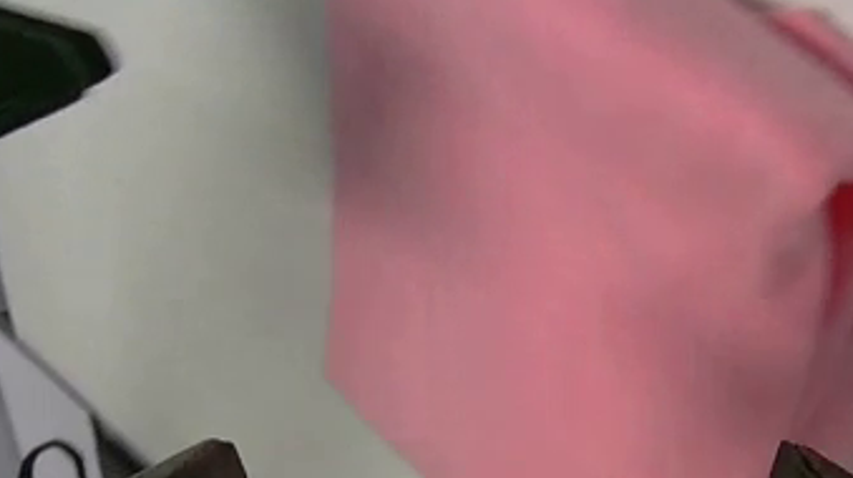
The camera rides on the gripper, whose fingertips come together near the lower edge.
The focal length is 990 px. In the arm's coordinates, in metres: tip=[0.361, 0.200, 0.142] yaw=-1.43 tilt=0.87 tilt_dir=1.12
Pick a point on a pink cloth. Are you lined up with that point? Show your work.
Pink cloth: pixel (655, 227)
Where the gripper would land if lowered straight down: (814, 306)
Gap right in the image ≈ -0.041 m
Gap up in the image ≈ 0.008 m
Image right, in the arm's axes = (cos(yaw), sin(yaw)) = (cos(-1.43), sin(-1.43)) = (0.140, -0.990)
Image up, in the arm's axes = (-sin(yaw), cos(yaw)) = (0.990, 0.140)
Move = gap right × image right + gap up × image up = -0.041 × (0.140, -0.990) + 0.008 × (0.990, 0.140) = (0.002, 0.042) m
New position = tip + move = (0.361, 0.200) + (0.002, 0.042) = (0.363, 0.242) m
Length of the move = √(0.002² + 0.042²) = 0.042 m
Lined up (within 0.02 m)? 0.042 ≥ 0.02, so no
